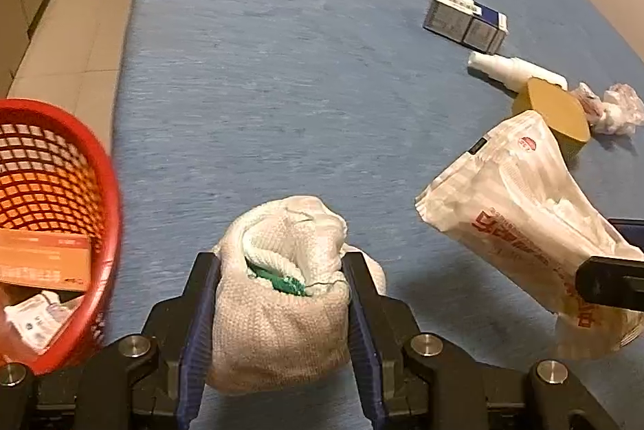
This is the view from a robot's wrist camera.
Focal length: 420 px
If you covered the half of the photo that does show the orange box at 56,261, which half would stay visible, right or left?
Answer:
Right.
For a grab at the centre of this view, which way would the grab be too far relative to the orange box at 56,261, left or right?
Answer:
Right.
